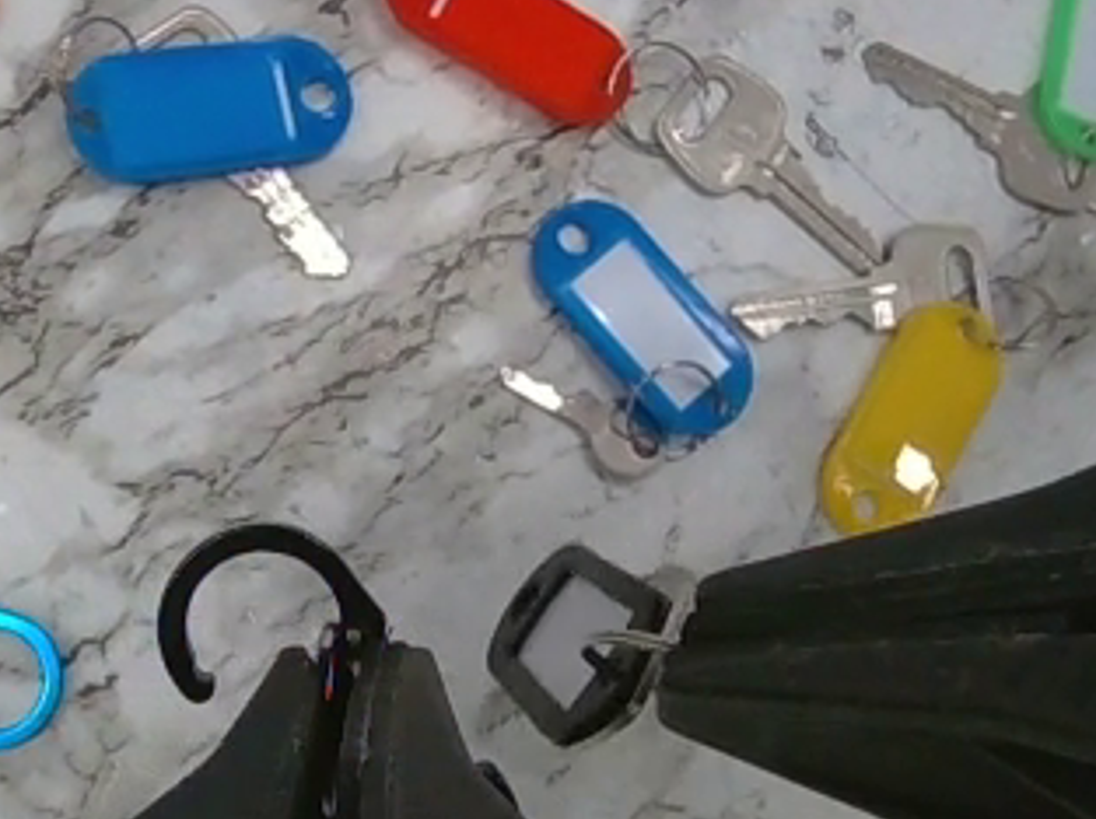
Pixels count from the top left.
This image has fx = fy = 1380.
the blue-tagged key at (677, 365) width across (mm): 22
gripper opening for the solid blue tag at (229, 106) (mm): 22
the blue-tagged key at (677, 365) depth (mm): 243
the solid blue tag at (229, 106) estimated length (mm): 48
